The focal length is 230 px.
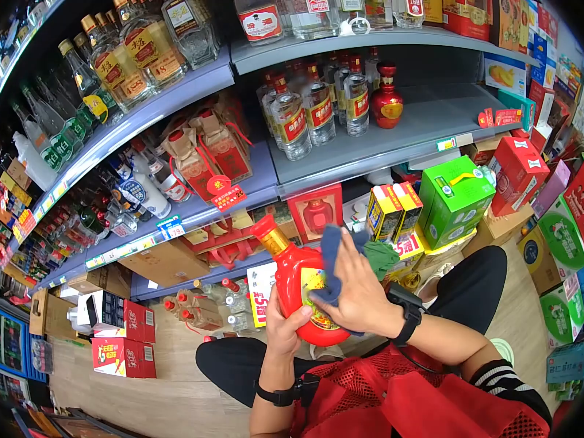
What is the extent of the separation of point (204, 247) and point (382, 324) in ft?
2.329

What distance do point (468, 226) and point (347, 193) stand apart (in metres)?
0.512

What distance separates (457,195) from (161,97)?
0.773m

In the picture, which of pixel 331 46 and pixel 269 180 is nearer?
pixel 331 46

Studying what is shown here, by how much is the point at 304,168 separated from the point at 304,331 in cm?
45.6

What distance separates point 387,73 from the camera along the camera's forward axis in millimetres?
489

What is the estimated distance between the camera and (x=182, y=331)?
0.943 m

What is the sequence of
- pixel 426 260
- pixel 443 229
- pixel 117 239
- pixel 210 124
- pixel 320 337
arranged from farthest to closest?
pixel 426 260 > pixel 117 239 > pixel 443 229 > pixel 210 124 > pixel 320 337

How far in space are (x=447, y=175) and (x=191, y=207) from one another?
0.802 metres

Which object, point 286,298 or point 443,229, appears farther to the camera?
point 443,229

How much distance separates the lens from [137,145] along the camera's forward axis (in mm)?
477

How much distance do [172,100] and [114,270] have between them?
95.9cm

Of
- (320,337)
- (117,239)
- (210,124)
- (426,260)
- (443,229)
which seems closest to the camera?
(320,337)

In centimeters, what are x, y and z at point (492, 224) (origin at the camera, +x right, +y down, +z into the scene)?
(79.8, 1.9, 62.7)

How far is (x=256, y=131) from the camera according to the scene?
0.777 m

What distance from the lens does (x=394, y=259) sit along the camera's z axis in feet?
2.077

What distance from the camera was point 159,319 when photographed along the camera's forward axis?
0.975 metres

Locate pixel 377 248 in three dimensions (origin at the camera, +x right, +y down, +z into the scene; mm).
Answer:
(256, 88, 635)

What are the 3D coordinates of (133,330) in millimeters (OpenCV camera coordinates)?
(-774, 550, 807)

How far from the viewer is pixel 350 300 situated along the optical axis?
0.935ft

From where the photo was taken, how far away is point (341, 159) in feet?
2.087

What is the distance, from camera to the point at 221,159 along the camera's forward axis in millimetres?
560

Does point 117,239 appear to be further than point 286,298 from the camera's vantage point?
Yes
